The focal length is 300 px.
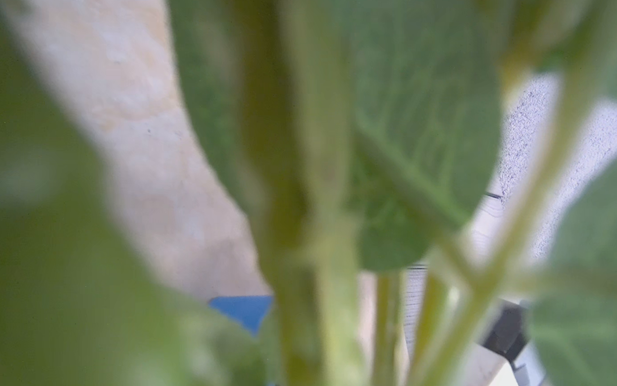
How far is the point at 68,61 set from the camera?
12.8 centimetres

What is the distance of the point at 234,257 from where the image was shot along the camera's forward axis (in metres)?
0.184

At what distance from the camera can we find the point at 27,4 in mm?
121

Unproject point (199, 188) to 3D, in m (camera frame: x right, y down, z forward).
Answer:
(-0.056, -0.002, 0.170)

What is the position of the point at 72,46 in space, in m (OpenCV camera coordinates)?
(-0.086, -0.050, 0.131)

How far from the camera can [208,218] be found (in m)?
0.173

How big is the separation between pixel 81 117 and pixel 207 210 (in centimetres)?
6.4

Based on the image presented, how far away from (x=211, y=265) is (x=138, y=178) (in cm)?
5.4

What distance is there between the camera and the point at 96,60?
138 mm

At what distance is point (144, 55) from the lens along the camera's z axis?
15.8 cm

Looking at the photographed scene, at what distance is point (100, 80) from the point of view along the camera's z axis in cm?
13.7

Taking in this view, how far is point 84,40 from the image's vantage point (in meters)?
0.135

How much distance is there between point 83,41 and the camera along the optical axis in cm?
13.4

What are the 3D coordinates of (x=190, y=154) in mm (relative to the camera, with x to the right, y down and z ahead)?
(-60, -18, 170)
